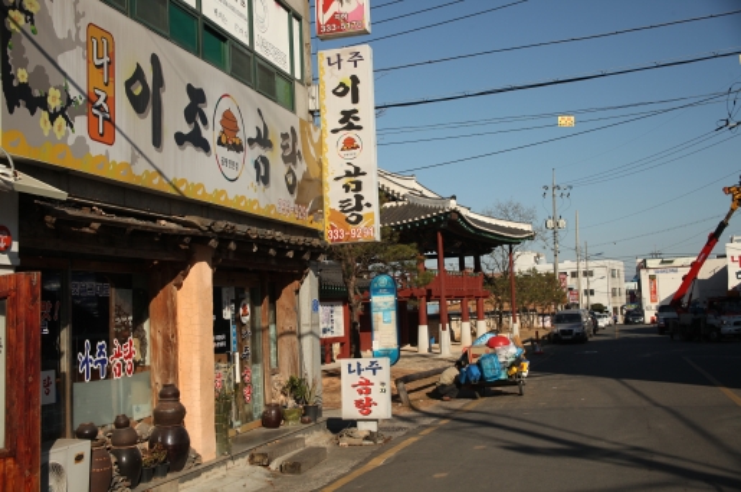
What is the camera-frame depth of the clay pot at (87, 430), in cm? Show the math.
Edges: (74, 431), (98, 431)
Actual span across the line of sight ≈ 25.3 cm
Span in pixels = 98 - 74 = 24 px
Focal length ≈ 750 px
Distance = focal length * actual span / span in pixels = 750 * 25.3 / 24 = 790.6 cm
